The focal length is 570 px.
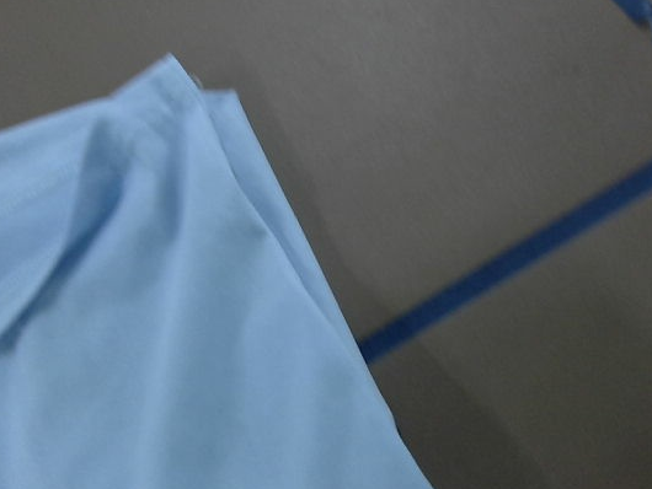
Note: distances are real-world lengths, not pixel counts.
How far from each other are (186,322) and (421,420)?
4.17 inches

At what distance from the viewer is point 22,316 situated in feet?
0.884

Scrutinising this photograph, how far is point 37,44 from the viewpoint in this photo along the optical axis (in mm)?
302

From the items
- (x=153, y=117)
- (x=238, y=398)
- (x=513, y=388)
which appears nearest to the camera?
(x=513, y=388)

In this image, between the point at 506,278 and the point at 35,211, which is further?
the point at 35,211

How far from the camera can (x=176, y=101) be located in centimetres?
27.1

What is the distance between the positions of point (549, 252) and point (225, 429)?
0.146 m

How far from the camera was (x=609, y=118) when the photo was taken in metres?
0.222

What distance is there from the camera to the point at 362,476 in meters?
0.209

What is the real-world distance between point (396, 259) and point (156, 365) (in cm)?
11.2

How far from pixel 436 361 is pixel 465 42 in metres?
0.135

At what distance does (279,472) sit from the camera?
0.724 feet

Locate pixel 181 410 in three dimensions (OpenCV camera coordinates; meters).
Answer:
(-0.060, 0.070, 0.238)

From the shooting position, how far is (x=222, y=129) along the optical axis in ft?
0.852

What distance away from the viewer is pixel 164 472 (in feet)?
0.772

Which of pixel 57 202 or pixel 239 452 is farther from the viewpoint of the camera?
pixel 57 202

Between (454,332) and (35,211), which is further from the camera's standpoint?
(35,211)

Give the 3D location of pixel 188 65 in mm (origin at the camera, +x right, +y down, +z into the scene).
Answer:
(-67, -87, 276)

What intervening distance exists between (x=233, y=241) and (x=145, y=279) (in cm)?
4.5

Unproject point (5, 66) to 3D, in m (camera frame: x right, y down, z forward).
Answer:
(-0.173, -0.096, 0.305)

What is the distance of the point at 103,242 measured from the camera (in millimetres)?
266

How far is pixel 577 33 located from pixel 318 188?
0.124m

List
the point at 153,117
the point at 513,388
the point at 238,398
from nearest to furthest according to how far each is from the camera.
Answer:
the point at 513,388 < the point at 238,398 < the point at 153,117
